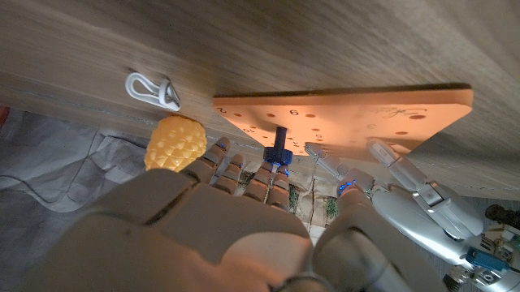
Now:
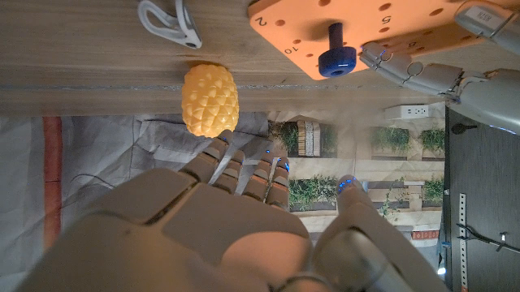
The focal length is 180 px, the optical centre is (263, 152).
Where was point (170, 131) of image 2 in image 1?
[132, 154]
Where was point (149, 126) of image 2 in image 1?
[112, 143]
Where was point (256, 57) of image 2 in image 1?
[229, 125]
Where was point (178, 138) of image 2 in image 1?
[139, 163]
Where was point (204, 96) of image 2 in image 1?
[171, 146]
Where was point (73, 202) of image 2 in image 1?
out of view
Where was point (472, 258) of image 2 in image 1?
out of view
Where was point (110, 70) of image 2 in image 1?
[85, 96]
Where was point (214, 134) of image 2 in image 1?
hidden
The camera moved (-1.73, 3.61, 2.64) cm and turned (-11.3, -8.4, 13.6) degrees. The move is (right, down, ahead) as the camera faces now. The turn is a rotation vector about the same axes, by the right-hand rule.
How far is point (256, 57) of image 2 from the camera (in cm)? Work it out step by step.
Match in image 1: (229, 125)
Lens distortion: small, but non-square pixels can throw off triangulation
Depth ≈ 24.9 cm
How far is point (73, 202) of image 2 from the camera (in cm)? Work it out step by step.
Match in image 1: out of view, so can't triangulate
Depth ≈ 52.0 cm
